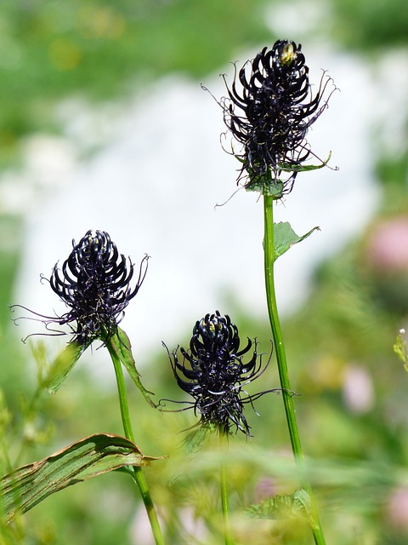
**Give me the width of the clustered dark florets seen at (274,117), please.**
2.9 centimeters, roughly.

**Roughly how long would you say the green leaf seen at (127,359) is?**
2.6 centimeters or so.

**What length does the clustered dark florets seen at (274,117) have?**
Around 4.9 centimeters, longest side.

